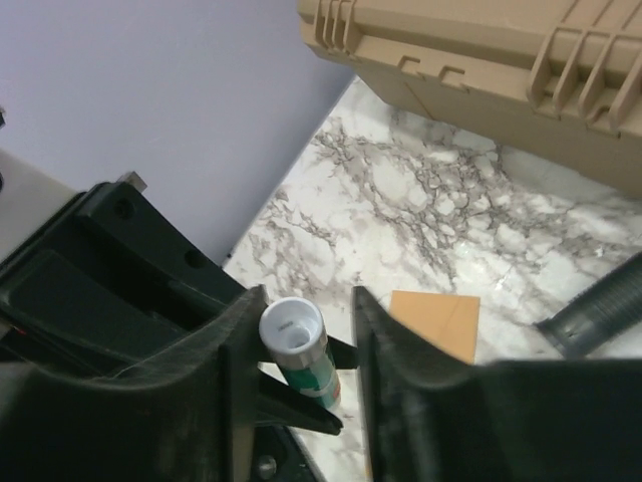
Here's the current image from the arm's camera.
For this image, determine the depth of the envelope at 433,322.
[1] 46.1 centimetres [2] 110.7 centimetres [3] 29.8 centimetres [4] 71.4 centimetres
1
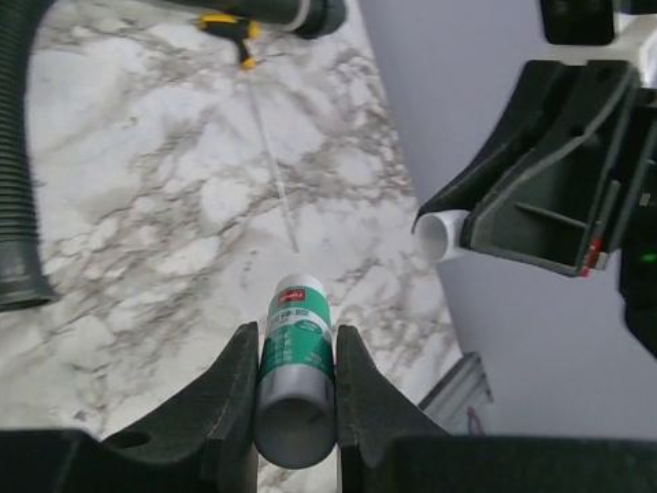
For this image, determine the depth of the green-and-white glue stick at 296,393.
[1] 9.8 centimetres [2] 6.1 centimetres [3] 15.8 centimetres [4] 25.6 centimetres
1
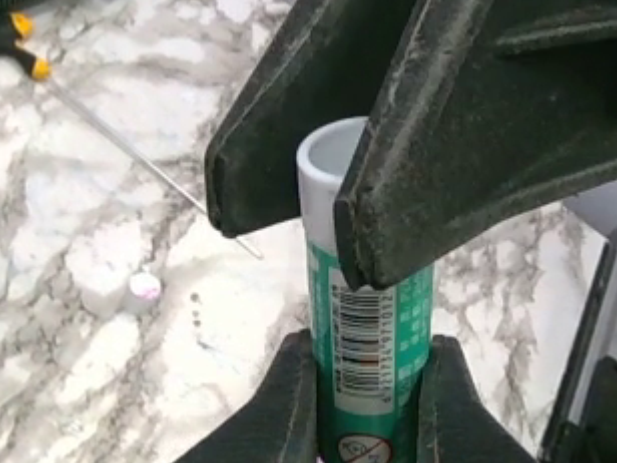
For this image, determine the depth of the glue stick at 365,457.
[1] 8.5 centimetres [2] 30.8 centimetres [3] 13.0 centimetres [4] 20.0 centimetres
3
